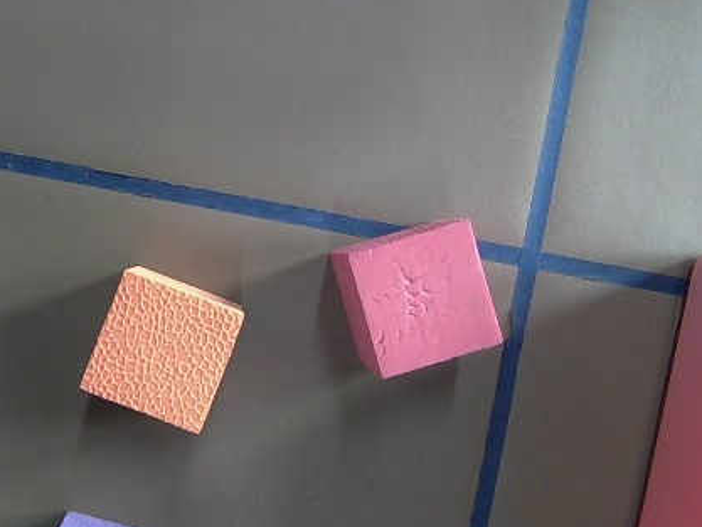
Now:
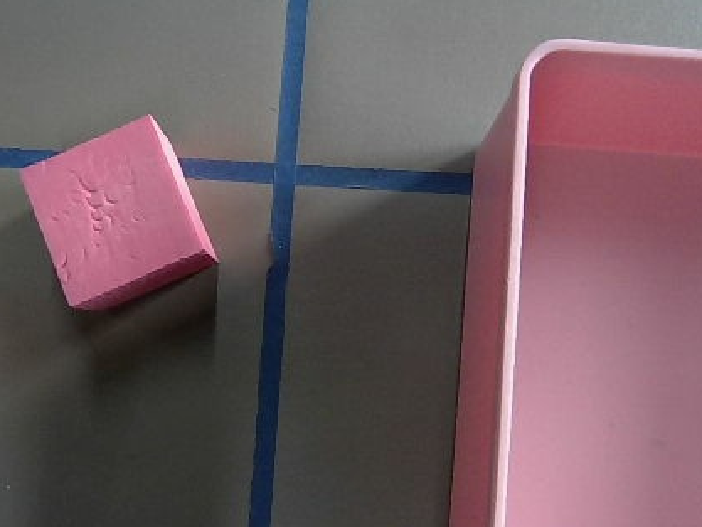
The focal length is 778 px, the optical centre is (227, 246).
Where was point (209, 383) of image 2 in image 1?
[445, 432]
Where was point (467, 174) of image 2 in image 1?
[682, 278]
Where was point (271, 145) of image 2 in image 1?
[521, 232]
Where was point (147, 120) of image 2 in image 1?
[465, 223]
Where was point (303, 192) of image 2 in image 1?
[544, 277]
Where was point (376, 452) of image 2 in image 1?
[577, 502]
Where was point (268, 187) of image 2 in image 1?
[513, 269]
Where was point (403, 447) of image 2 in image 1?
[599, 500]
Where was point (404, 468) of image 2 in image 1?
[598, 517]
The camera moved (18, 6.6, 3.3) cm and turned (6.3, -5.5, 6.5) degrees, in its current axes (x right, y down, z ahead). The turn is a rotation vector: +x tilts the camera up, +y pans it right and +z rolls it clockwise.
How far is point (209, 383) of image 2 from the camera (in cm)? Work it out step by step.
Same point in image 1: (445, 432)
Lens distortion: small
With the camera's turn undone = (445, 432) rotated by (-6.3, 5.5, -6.5) degrees = (563, 501)
Shift in x = 563 - 209 = 354 px
Pixels from centre = 563 - 227 = 336 px
Depth = (focal length * move right - pixels from centre * move ahead) / shift = (778 * 18 - 336 * 3.3) / 354 = (14004 - 1108.8) / 354 = 12895.2 / 354 = 36.4 cm
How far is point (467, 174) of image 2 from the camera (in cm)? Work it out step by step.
Same point in image 1: (682, 278)
Lens distortion: small
With the camera's turn undone = (682, 278) rotated by (-6.3, 5.5, -6.5) degrees = (798, 309)
Shift in x = 798 - 467 = 331 px
Pixels from centre = 798 - 227 = 571 px
Depth = (focal length * move right - pixels from centre * move ahead) / shift = (778 * 18 - 571 * 3.3) / 331 = (14004 - 1884.3) / 331 = 12119.7 / 331 = 36.6 cm
